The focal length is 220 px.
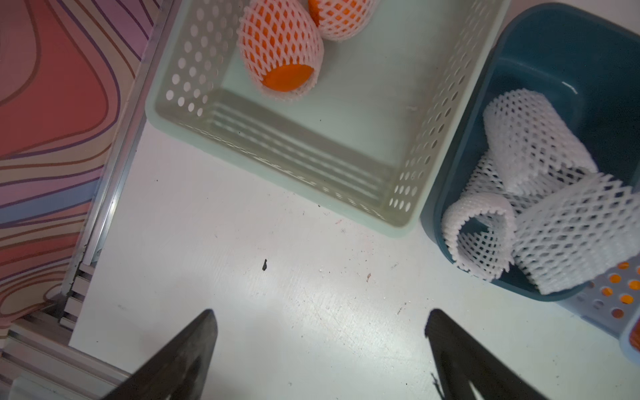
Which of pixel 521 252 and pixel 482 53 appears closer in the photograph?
pixel 482 53

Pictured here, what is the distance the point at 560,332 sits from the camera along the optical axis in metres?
0.278

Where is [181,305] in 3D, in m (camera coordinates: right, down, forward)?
(-0.177, 0.129, 0.284)

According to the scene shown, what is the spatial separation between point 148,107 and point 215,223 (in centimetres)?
13.6

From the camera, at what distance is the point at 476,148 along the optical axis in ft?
0.874

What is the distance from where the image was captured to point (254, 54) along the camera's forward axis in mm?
201

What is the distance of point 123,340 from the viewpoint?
0.287 metres

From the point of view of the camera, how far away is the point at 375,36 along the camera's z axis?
0.263 meters

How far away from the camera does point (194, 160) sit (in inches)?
10.84

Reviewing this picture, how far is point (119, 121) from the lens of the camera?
31.6 centimetres

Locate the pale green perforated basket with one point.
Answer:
(276,165)

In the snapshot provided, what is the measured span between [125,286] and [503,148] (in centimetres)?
46.0

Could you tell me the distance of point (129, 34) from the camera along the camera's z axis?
0.291 m

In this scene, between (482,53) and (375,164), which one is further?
(375,164)

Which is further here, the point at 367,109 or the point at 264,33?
the point at 367,109

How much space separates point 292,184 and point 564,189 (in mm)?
249

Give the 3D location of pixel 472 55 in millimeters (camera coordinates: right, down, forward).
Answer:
(136, -118, 200)

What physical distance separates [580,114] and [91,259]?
0.640 metres
